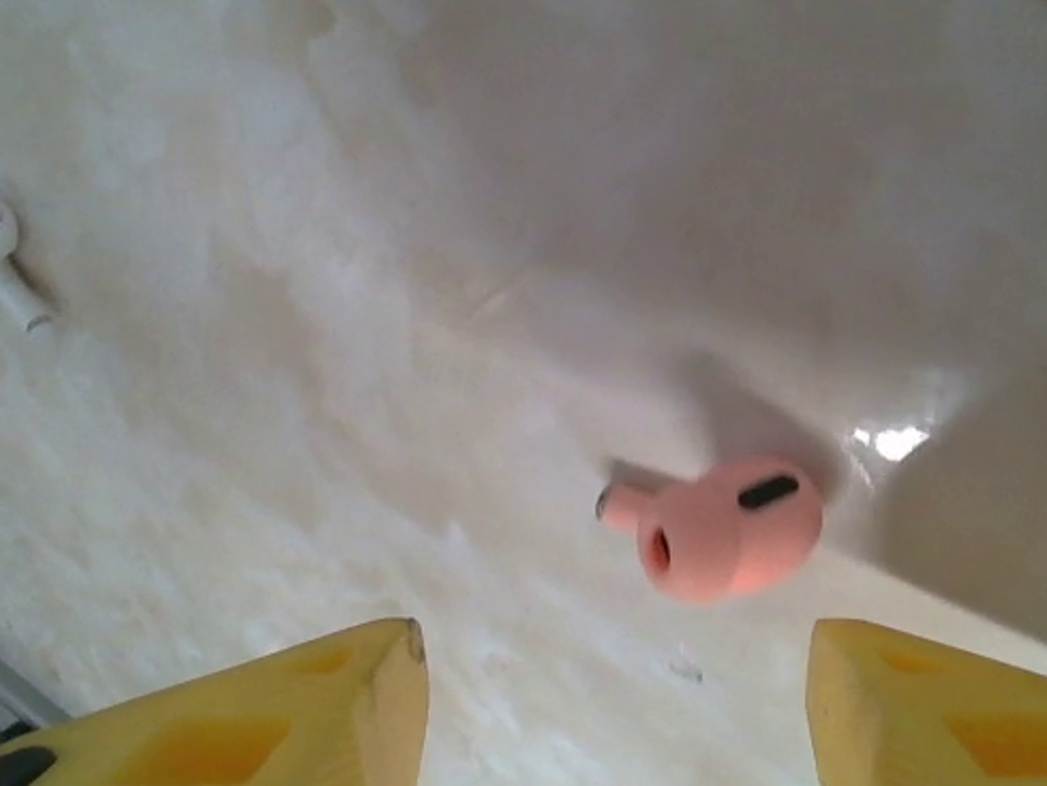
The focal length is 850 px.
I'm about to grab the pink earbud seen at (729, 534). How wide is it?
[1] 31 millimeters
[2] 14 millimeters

[2] 14 millimeters

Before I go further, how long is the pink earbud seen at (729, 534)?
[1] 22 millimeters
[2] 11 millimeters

[1] 22 millimeters

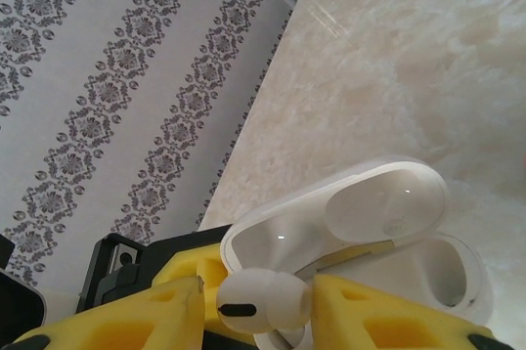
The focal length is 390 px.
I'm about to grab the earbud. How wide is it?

14 millimeters

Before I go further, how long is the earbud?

22 millimeters

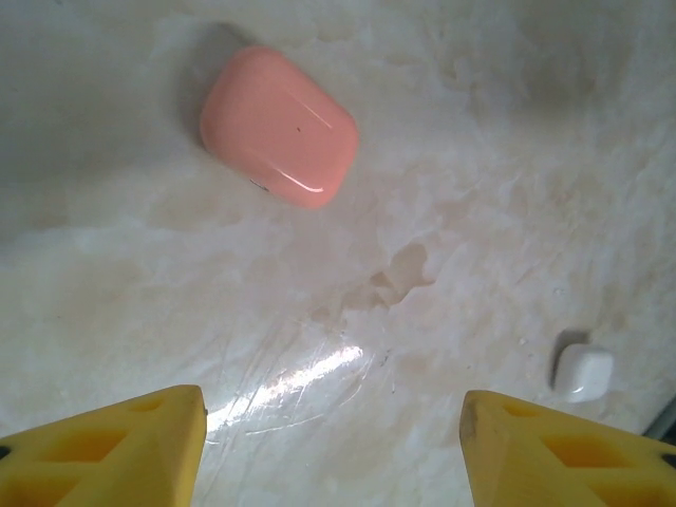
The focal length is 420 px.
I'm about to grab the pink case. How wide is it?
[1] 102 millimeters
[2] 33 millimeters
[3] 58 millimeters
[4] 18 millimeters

[3] 58 millimeters

